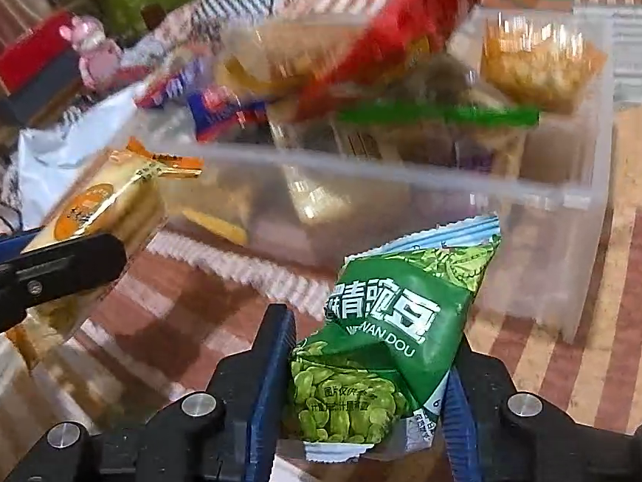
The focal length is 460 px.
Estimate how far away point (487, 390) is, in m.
0.084
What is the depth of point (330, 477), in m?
0.137
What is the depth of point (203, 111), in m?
0.238
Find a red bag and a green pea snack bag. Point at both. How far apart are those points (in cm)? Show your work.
Red bag: pixel (416, 21), depth: about 14.9 cm
Green pea snack bag: pixel (367, 377), depth: about 9.2 cm
Difference across the image: about 10.3 cm
Depth difference = 14.9 - 9.2 = 5.7 cm
Straight-line distance = sqrt(difference across the image^2 + depth difference^2) = sqrt(10.3^2 + 5.7^2) = 11.8 cm
